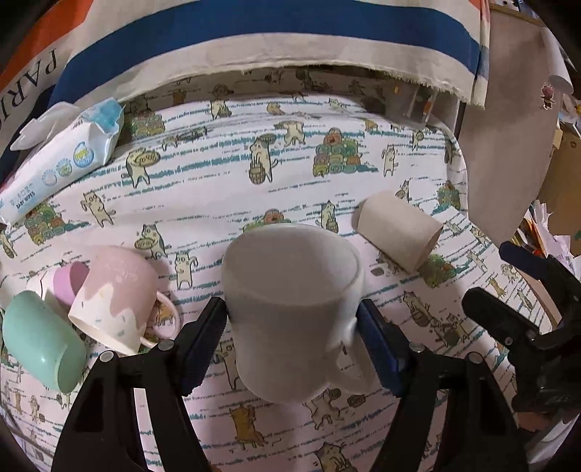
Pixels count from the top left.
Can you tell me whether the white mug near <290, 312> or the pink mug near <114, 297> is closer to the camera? the white mug
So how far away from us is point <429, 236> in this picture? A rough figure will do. 0.22 m
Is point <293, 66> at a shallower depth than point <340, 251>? no
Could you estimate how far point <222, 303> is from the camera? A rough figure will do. 0.11 m
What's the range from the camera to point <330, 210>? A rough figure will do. 0.31 m
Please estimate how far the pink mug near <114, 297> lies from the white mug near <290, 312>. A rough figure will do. 0.16 m
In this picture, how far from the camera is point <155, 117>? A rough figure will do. 0.23 m
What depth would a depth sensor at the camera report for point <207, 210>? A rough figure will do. 0.24 m
